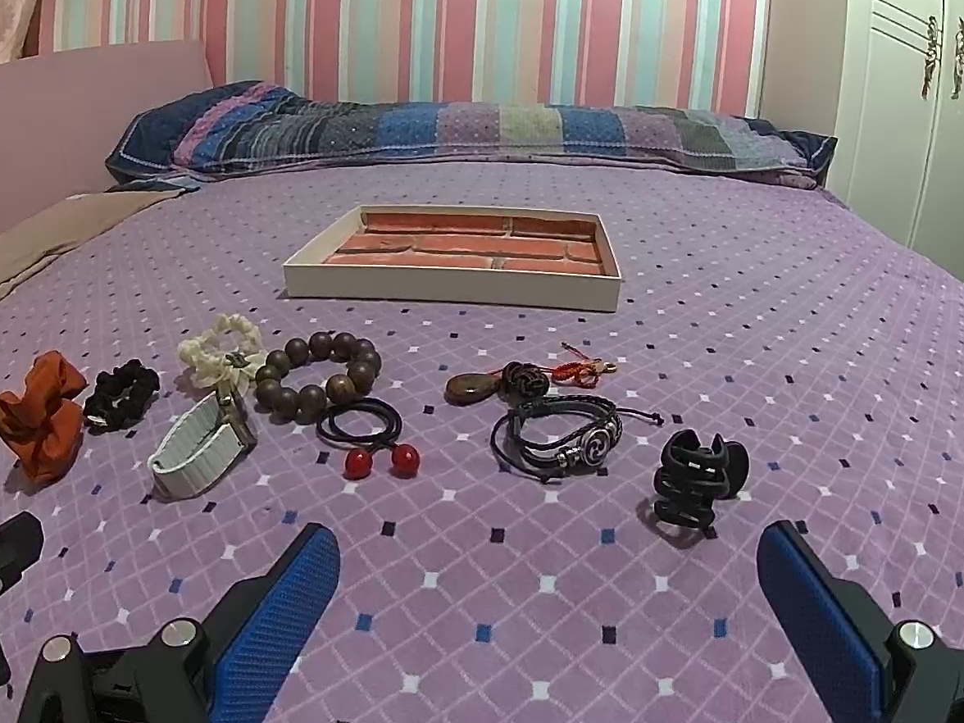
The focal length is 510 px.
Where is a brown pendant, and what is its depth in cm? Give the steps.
Position in the image: (463, 387)
Opposite edges: (445, 389), (497, 389)
Size in pixels = 497 - 445 = 52 px
True size: about 3.4 cm
Distance = focal length * true size / size in pixels = 510 * 3.4 / 52 = 33.3 cm
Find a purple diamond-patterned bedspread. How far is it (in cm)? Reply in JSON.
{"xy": [545, 712], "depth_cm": 17.0}
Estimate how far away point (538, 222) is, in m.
0.654
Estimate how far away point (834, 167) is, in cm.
123.5
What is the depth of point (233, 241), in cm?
64.7
